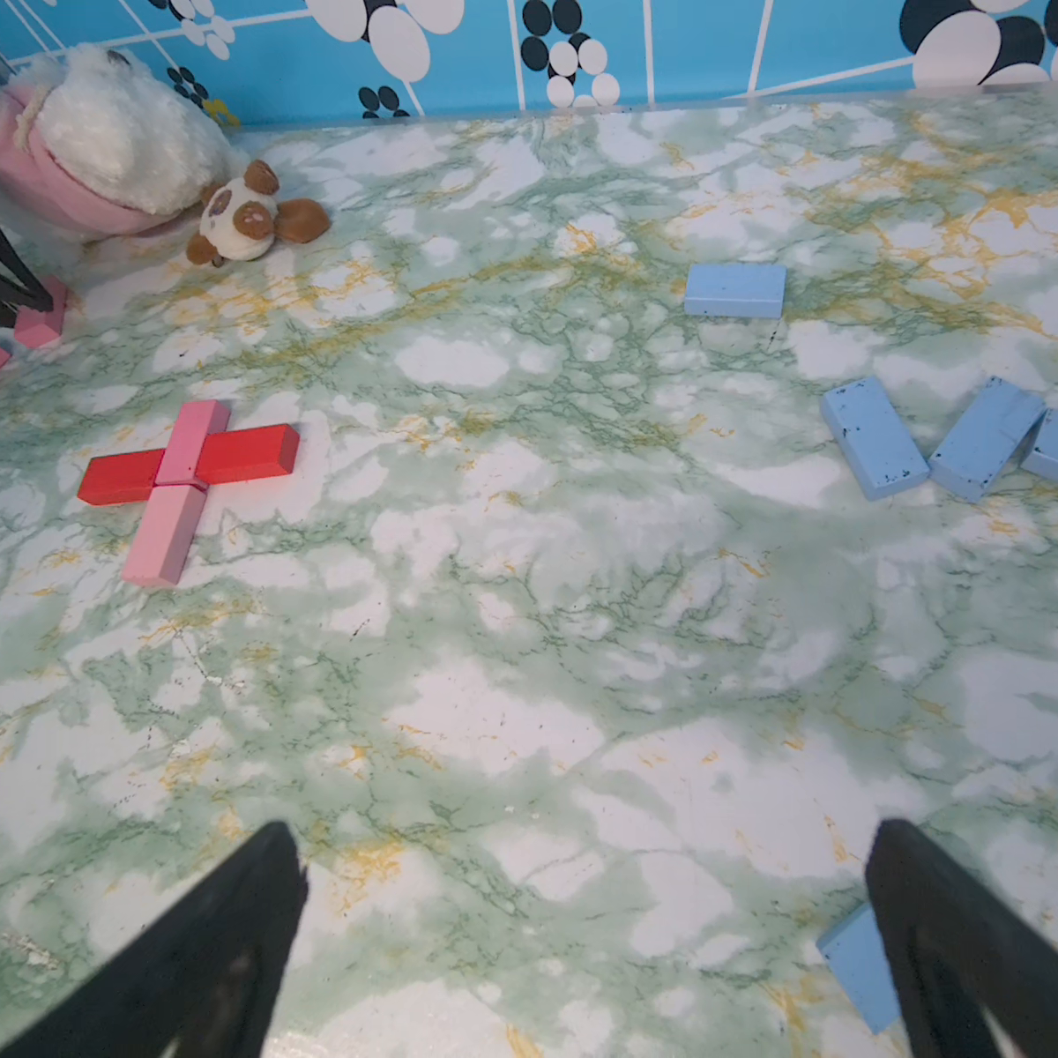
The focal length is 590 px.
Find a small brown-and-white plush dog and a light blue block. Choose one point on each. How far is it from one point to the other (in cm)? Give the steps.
Small brown-and-white plush dog: at (246, 218), depth ≈ 46.3 cm
Light blue block: at (1004, 413), depth ≈ 30.5 cm
Difference in the image plane ≈ 50.7 cm
Depth difference = 46.3 - 30.5 = 15.8 cm
Straight-line distance = √(difference in the image plane² + depth difference²) = √(50.7² + 15.8²) = 53.1 cm
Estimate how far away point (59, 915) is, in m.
0.294
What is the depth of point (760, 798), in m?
0.263
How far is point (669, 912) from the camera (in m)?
0.251
